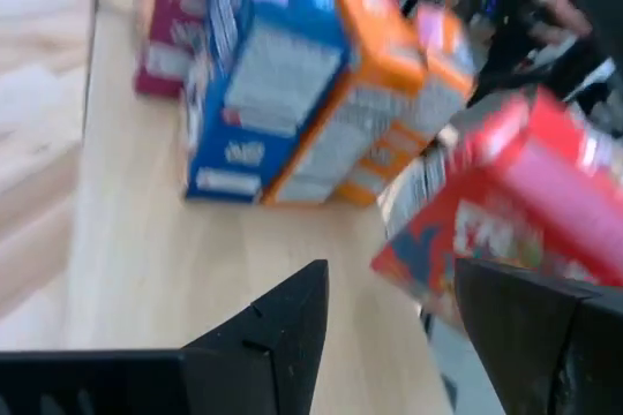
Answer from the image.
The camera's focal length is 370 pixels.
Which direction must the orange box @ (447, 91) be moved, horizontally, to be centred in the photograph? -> left
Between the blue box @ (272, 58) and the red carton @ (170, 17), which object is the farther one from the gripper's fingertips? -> the red carton
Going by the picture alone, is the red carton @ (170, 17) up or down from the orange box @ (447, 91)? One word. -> up
